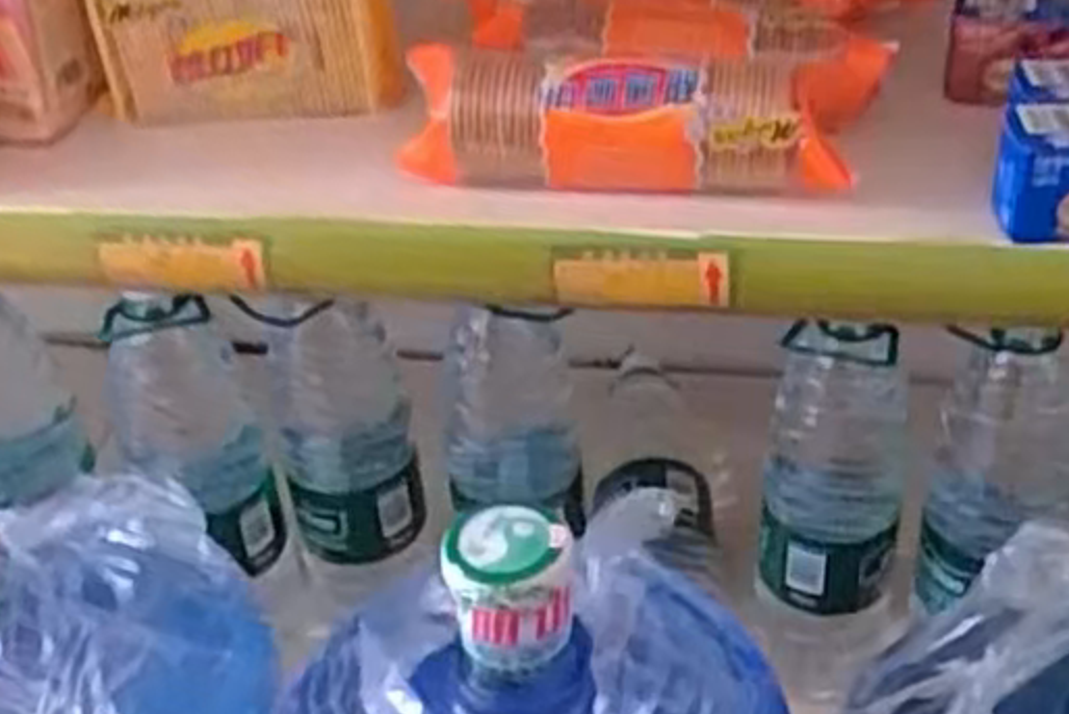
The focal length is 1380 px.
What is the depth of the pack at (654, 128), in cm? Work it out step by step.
Edges: (398, 159), (853, 178)
Physical size ≈ 24.1 cm
Size in the image = √((853 - 398)² + (178 - 159)²) = 455 px
Distance = focal length × physical size / size in the image = 1380 × 24.1 / 455 = 73.1 cm
